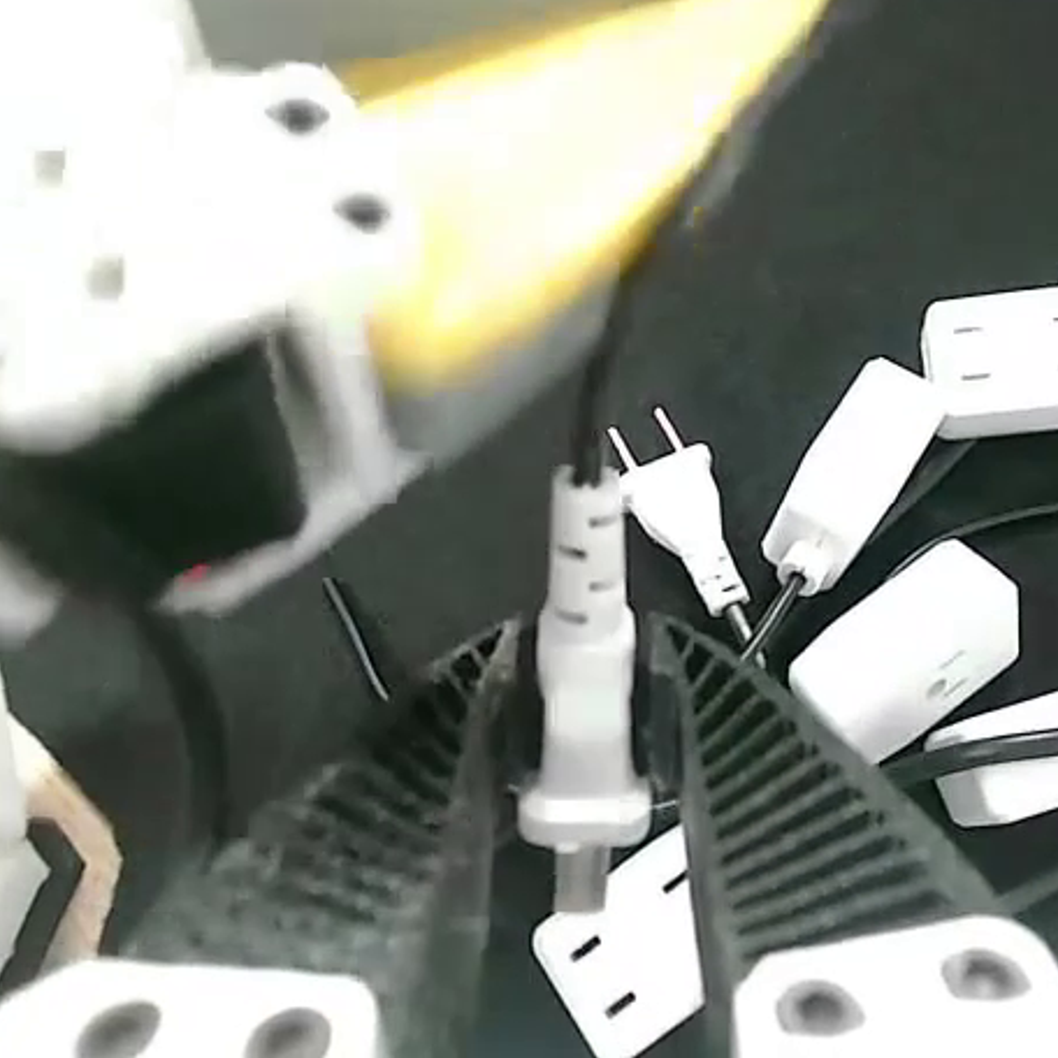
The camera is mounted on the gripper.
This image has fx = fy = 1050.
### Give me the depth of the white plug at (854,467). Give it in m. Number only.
0.229

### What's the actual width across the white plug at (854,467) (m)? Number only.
0.022

